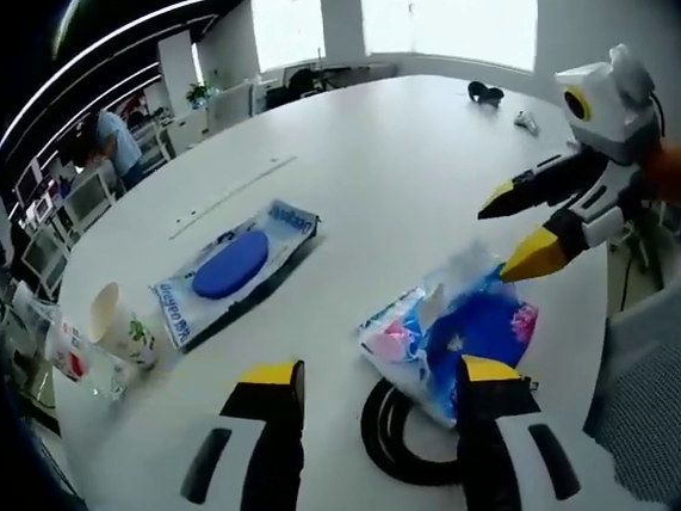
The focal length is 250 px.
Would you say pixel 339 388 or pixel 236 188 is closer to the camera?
pixel 339 388

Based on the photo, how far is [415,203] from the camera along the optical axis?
319mm

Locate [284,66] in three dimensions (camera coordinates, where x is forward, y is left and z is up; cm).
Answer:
(292.5, 93.3, 278.6)

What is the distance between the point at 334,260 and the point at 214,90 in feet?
11.313

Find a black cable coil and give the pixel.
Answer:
(397,439)

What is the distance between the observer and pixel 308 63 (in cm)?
218.8

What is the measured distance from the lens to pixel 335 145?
49.9 centimetres

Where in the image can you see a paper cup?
[118,324]

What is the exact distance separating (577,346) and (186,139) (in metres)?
3.245

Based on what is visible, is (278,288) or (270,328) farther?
(278,288)

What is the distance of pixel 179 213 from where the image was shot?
0.420 metres

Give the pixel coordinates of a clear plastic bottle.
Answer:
[68,356]

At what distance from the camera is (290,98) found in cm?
215.6

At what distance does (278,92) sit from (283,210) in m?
2.547

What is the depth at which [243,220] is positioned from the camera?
0.355 metres

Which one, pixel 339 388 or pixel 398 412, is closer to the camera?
pixel 398 412

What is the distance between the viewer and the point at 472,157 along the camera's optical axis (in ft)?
1.310

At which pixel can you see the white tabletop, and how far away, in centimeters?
(418, 165), 39.2 centimeters

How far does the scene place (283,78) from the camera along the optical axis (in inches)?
91.37

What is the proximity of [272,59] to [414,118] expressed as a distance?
386.0cm

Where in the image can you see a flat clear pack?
(234,269)

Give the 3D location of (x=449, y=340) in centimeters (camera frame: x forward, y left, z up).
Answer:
(15.3, -7.3, -5.9)
